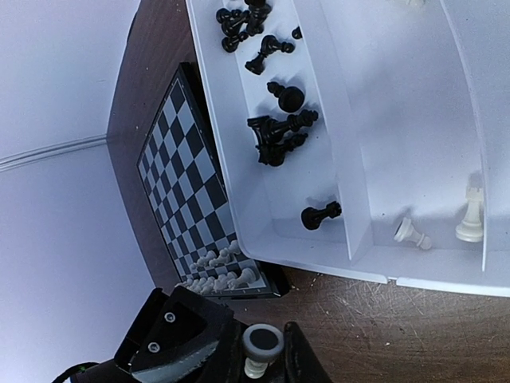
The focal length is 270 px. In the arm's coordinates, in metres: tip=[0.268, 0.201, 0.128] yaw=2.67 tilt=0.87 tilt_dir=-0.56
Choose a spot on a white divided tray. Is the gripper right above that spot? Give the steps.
White divided tray: at (404, 81)
Going straight down, the gripper lands at: (395, 232)
Gap right in the image ≈ -0.005 m (measured in the arm's xy plane; from this camera angle, the point appears right of the landing spot)
Gap up in the image ≈ 0.095 m
Image right, in the arm's axes = (cos(yaw), sin(yaw)) = (cos(2.67), sin(2.67)) = (-0.891, 0.454)
Image up, in the arm's axes = (-sin(yaw), cos(yaw)) = (-0.454, -0.891)
Move = gap right × image right + gap up × image up = -0.005 × (-0.891, 0.454) + 0.095 × (-0.454, -0.891) = (-0.039, -0.087) m
Target = tip + move = (0.268, 0.201) + (-0.039, -0.087) = (0.229, 0.114) m
Length of the move = √((-0.039)² + (-0.087)²) = 0.095 m
Lined up (within 0.02 m)? 0.095 ≥ 0.02, so no
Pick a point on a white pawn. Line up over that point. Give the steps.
White pawn: at (249, 277)
Going straight down, the gripper lands at: (395, 232)
Gap right in the image ≈ -0.131 m
Gap up in the image ≈ -0.095 m
Image right, in the arm's axes = (cos(yaw), sin(yaw)) = (cos(2.67), sin(2.67)) = (-0.891, 0.454)
Image up, in the arm's axes = (-sin(yaw), cos(yaw)) = (-0.454, -0.891)
Move = gap right × image right + gap up × image up = -0.131 × (-0.891, 0.454) + (-0.095) × (-0.454, -0.891) = (0.160, 0.025) m
Target = tip + move = (0.268, 0.201) + (0.160, 0.025) = (0.428, 0.226) m
Length of the move = √(0.160² + 0.025²) = 0.162 m
Lined up already (within 0.02 m)? 0.162 ≥ 0.02, so no
